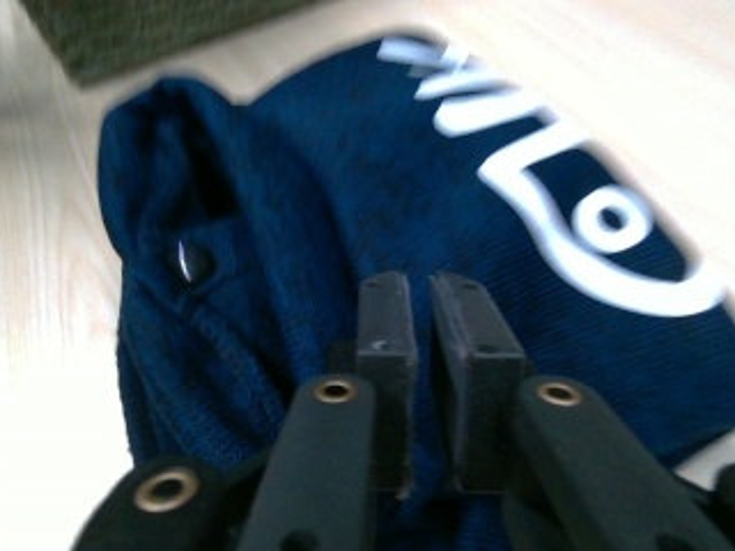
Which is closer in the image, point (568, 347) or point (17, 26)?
point (568, 347)

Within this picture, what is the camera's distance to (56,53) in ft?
0.941

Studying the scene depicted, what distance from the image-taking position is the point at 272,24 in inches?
13.04

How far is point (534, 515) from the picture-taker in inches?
2.54

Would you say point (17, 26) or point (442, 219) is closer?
point (442, 219)

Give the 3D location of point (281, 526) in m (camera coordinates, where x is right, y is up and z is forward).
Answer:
(-0.008, -0.023, 0.046)

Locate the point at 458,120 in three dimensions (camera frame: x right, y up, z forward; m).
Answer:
(0.028, 0.048, 0.153)

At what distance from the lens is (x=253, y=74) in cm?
30.0

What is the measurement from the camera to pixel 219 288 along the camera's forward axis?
120 mm

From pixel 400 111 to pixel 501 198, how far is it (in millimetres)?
51

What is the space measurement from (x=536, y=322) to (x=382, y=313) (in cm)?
5.0

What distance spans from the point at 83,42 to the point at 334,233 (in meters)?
0.257

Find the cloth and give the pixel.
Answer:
(341, 182)

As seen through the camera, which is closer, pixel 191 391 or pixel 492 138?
pixel 191 391

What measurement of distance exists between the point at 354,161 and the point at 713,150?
0.189 meters

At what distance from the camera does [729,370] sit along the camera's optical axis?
11.3 cm

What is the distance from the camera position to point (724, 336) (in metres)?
0.116

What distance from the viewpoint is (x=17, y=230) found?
0.800ft
